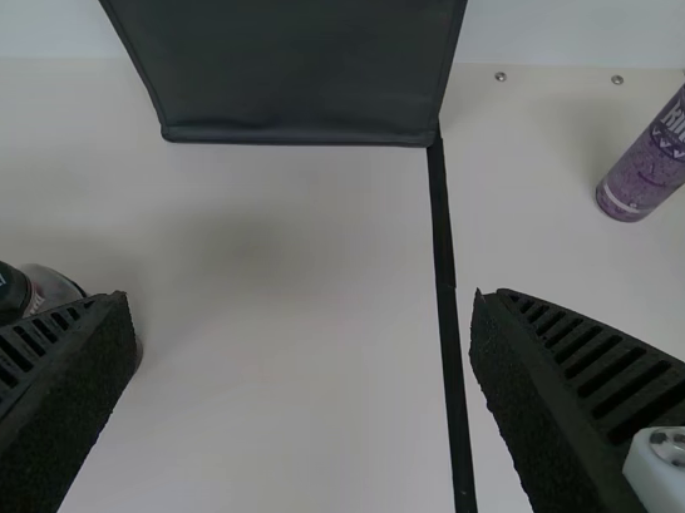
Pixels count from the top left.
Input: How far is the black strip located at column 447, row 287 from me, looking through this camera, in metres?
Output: 0.468 metres
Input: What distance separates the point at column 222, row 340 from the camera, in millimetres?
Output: 441 millimetres
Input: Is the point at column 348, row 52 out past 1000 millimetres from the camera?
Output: No
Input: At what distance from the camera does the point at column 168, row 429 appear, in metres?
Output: 0.405 metres
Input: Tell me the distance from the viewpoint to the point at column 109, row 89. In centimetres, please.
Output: 57.2 centimetres
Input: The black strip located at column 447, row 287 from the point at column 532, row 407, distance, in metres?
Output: 0.392 metres
